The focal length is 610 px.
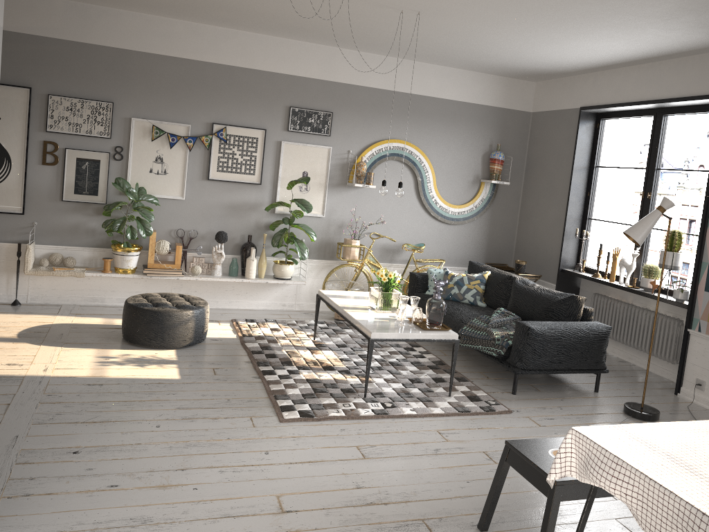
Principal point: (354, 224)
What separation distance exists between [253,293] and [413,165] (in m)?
2.38

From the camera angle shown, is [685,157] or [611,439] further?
[685,157]

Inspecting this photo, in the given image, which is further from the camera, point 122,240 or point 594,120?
point 594,120

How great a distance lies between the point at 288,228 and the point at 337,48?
209 cm

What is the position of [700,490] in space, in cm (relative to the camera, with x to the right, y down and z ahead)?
(107, 82, 190)

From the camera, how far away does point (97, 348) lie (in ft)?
16.4

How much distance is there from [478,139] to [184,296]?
401cm

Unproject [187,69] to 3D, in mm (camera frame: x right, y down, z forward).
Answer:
(-1730, -1605, 6366)

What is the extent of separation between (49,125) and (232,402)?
356 centimetres

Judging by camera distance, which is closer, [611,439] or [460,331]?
[611,439]

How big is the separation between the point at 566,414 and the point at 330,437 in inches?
75.8

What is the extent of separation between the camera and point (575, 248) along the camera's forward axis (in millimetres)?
7016

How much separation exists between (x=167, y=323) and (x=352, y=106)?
3.26 m

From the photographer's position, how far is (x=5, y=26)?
19.0 feet

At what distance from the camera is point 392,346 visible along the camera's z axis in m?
5.86

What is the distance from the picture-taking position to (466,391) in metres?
4.85

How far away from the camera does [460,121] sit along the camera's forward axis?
7.45m

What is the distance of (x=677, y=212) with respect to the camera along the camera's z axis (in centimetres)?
4298

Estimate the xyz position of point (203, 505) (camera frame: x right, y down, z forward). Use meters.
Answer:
(-0.72, 1.34, 2.91)

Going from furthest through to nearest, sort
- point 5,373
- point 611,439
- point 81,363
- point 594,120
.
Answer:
point 594,120
point 81,363
point 5,373
point 611,439

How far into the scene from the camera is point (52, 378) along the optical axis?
4.26 m

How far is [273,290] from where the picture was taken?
693cm

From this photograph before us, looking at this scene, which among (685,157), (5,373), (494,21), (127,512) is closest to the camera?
(127,512)
